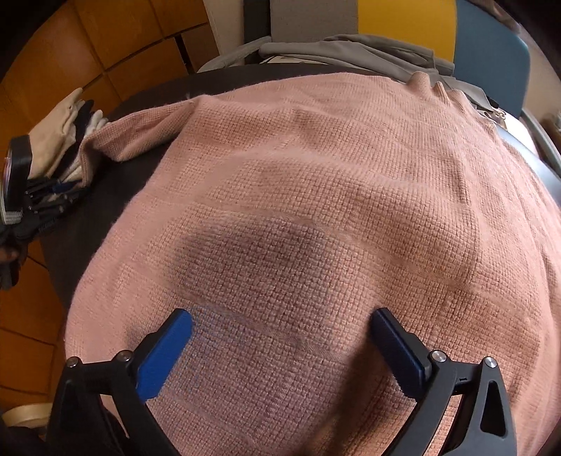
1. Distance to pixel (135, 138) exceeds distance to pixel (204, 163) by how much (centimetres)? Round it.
4
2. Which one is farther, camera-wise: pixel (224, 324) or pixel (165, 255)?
pixel (165, 255)
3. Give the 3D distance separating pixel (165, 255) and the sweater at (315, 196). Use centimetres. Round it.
11
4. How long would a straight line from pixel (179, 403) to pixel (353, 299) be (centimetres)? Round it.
12
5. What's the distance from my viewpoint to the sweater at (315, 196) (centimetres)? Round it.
13
